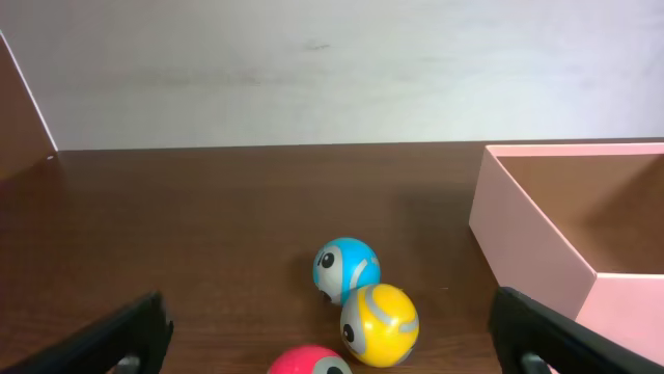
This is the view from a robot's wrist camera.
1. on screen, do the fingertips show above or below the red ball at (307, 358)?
Above.
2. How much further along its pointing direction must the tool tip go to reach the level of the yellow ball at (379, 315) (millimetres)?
99 millimetres.
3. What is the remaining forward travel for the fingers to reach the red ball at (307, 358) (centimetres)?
7 centimetres.
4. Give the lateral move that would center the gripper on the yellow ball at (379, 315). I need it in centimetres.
Right: 3 centimetres.
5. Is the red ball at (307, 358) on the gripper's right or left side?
Left.
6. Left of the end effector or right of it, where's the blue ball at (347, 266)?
Right.
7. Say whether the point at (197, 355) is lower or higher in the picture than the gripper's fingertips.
Lower.
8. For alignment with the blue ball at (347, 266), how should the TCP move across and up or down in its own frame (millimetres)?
Right: 12 millimetres and down: 107 millimetres.
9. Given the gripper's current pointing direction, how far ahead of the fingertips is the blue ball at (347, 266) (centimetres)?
15 centimetres.
